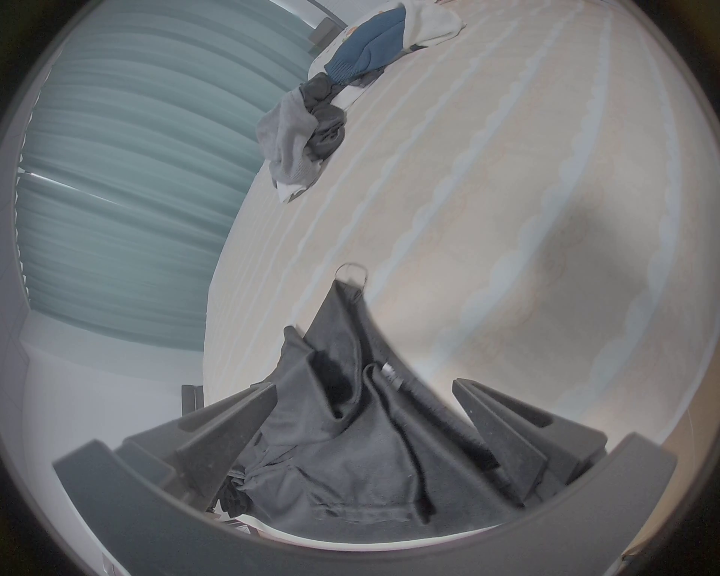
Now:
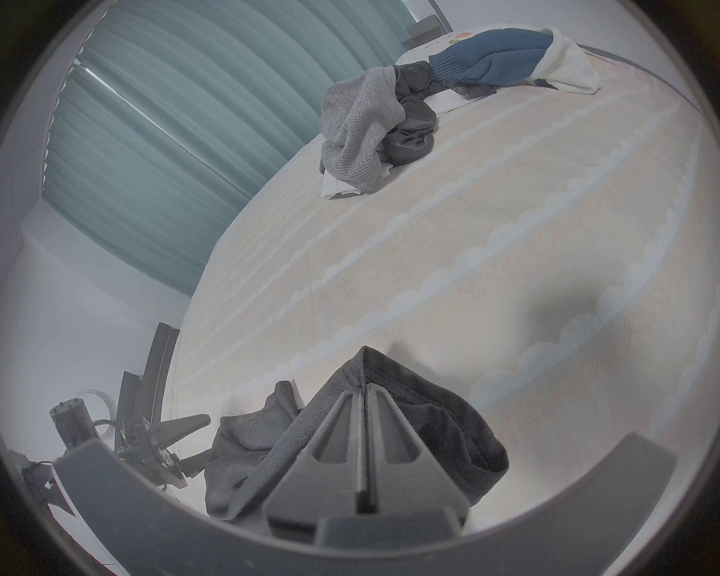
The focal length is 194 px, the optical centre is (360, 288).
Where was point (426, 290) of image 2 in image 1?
[354, 219]
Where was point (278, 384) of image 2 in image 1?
[285, 330]
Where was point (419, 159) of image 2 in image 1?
[337, 147]
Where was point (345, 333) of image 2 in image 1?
[318, 271]
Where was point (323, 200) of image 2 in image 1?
[283, 205]
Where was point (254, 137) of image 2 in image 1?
[209, 183]
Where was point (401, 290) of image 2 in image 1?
[341, 227]
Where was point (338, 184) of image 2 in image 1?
[289, 188]
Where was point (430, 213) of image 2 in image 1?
[348, 177]
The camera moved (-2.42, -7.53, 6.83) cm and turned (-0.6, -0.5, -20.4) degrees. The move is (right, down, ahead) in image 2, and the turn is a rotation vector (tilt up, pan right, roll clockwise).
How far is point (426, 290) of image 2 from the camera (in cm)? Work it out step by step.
Same point in image 1: (354, 219)
Lens distortion: small
With the camera's turn undone = (354, 219) rotated by (0.6, 0.5, 20.4) degrees = (381, 219)
Disparity in y = 219 - 290 = -71 px
Pixels from centre = 219 - 288 = -69 px
Depth = (focal length * move down - pixels from centre * move ahead) / disparity = (194 * (-7.53) - (-69) * 6.83) / (-71) = (-1460.82 - (-471.27)) / (-71) = -989.55 / (-71) = 13.9 cm
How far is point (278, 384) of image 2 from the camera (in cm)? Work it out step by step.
Same point in image 1: (285, 330)
Lens distortion: too large to triangulate
Depth by eye ≈ 16.2 cm
